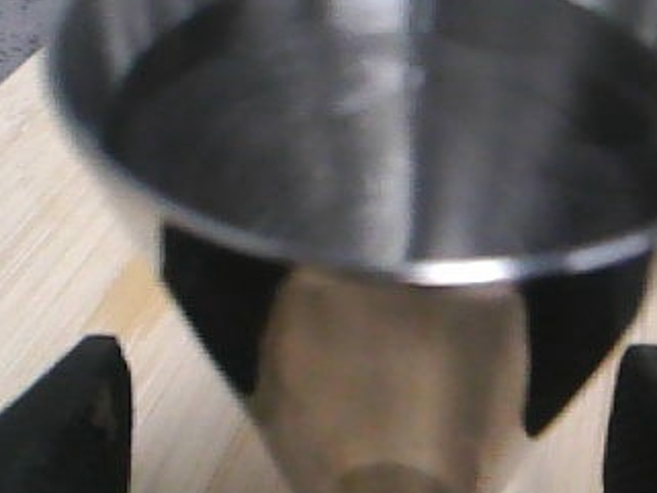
is the surface at 510,197 nearer to camera compared to the surface at 220,430
=> Yes.
Would the surface at 402,111 be more than 17cm from the camera in this shot?
=> No.
What's the depth to the surface at 377,420? A rough figure will do. Answer in a sentence.
=> The z-distance from the camera to the surface at 377,420 is 6cm.
What's farther from the viewpoint: the surface at 467,91 or the surface at 177,420? Answer in a sentence.
=> Checking the surface at 467,91 against the surface at 177,420, the farther from the camera turns out to be the surface at 177,420.
What's the z-distance of the surface at 412,115 from the camera? A rough figure will do. Answer in a sentence.
=> The range from the camera to the surface at 412,115 is 9cm.
